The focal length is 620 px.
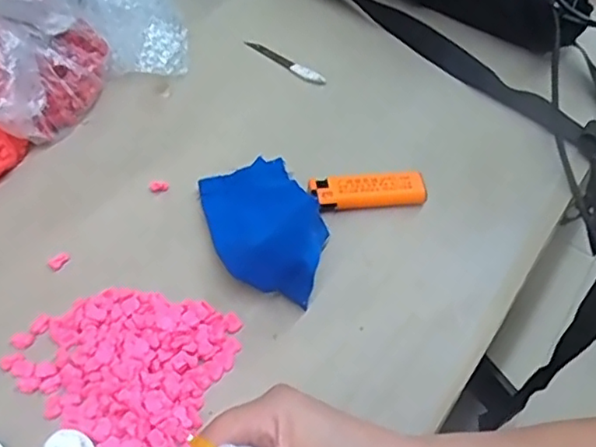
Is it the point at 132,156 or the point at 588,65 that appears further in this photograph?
the point at 588,65

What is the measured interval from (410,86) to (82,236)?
0.29 m

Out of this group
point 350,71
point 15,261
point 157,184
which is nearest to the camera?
point 15,261

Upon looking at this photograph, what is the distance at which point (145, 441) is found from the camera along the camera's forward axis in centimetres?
31.3

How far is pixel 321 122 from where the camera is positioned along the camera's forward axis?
48.4 centimetres

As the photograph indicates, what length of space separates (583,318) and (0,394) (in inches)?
16.94

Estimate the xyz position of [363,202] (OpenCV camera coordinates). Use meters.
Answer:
(0.045, -0.014, 0.423)

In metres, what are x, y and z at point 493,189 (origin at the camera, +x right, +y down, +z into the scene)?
(0.143, -0.025, 0.449)

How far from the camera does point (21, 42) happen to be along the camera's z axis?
0.42m

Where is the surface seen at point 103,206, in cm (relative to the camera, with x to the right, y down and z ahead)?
(-13.3, -1.1, 42.2)

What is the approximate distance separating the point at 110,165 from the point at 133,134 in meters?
0.03

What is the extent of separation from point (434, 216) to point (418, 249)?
0.096 feet

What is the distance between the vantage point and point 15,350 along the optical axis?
34.5 centimetres

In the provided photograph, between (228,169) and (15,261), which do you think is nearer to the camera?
(15,261)

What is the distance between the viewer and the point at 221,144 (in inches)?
18.11

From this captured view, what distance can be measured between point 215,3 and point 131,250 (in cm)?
27.5

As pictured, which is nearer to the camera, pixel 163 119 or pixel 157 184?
pixel 157 184

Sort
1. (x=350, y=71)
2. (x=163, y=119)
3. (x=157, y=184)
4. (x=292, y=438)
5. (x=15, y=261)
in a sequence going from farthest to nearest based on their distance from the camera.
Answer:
(x=350, y=71), (x=163, y=119), (x=157, y=184), (x=15, y=261), (x=292, y=438)

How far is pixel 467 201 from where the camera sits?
44.1cm

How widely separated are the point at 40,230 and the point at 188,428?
0.572ft

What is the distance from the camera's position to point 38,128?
437mm

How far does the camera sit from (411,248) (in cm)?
41.5

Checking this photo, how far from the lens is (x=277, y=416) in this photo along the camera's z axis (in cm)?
26.8
